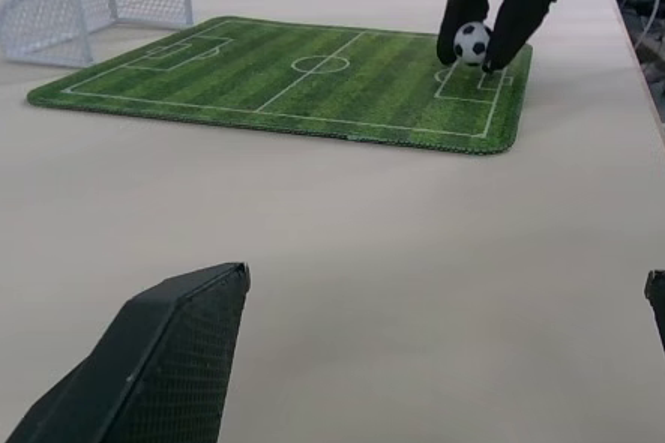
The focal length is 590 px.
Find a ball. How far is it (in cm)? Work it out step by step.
Pixel: (472, 41)
Opposite edges: (471, 23), (471, 63)
Span in pixels = 63 - 23 = 40 px
Real span ≈ 2.1 cm
Depth = focal length * real span / span in pixels = 590 * 2.1 / 40 = 31.0 cm
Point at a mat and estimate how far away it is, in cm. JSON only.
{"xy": [288, 77], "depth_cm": 31.8}
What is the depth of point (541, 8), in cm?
29.9
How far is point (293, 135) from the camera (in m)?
0.257
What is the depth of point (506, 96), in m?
0.298
